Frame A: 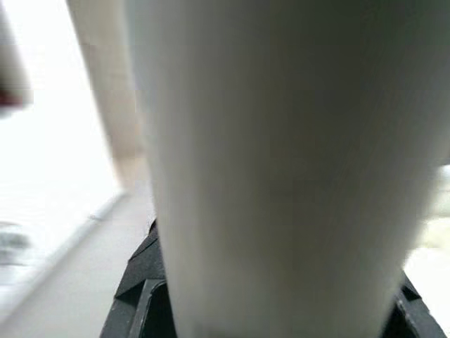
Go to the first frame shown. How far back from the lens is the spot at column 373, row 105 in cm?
4.4 cm.
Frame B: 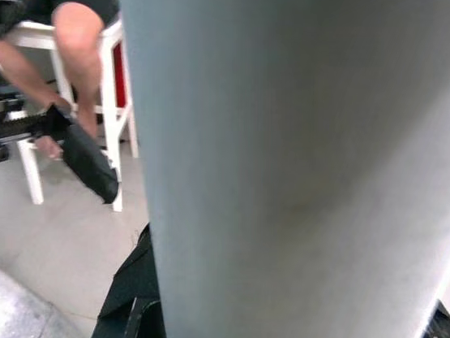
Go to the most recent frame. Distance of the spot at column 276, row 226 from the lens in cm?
4.8 cm.
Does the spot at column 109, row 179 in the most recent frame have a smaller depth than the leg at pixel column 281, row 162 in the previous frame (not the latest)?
No.
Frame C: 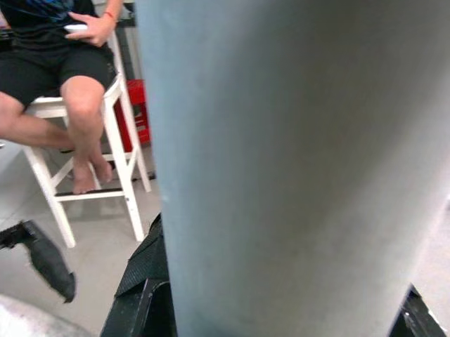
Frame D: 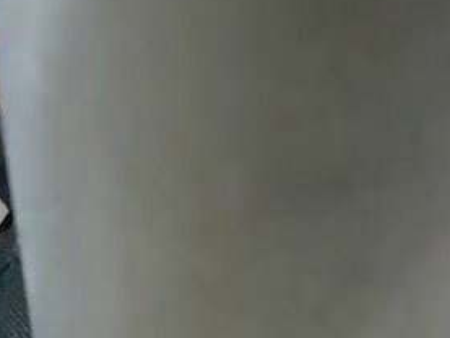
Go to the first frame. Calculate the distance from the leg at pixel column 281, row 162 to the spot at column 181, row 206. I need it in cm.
2.2 cm.
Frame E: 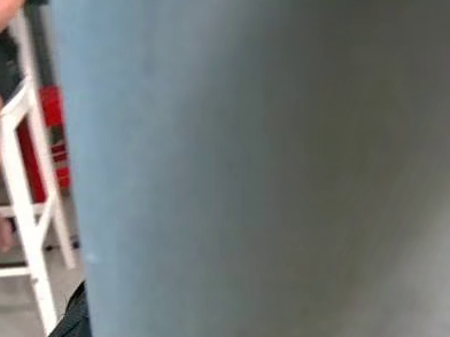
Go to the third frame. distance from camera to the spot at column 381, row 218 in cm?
4.7 cm.
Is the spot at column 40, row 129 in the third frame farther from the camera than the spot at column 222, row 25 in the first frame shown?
Yes.
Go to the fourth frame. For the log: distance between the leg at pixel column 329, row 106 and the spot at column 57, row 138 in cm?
2.3 cm.
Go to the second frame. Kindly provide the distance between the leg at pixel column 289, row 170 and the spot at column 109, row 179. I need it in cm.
17.5 cm.
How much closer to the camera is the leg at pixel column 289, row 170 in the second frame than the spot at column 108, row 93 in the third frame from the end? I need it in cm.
93.2 cm.
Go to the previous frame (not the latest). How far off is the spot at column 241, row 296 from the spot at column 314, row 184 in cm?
1.2 cm.
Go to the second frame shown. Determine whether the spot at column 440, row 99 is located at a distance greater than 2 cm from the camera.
Yes.
